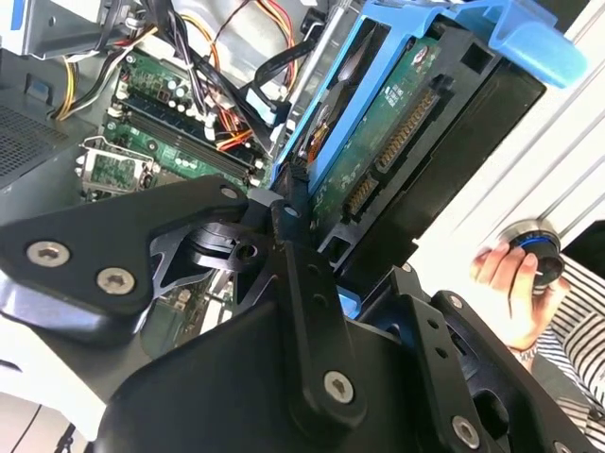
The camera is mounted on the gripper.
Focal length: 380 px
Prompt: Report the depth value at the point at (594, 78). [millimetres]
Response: 359 mm

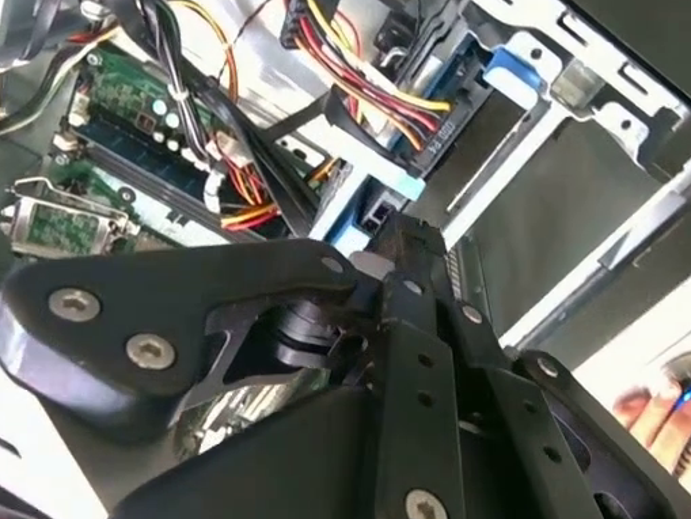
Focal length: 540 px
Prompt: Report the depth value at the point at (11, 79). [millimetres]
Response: 333 mm

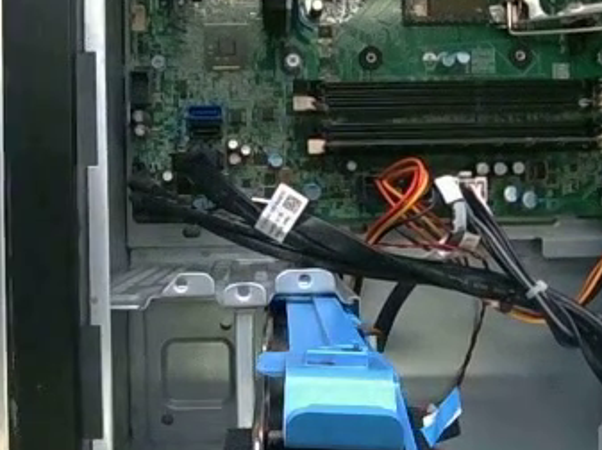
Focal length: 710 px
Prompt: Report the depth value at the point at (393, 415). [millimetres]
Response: 112 mm

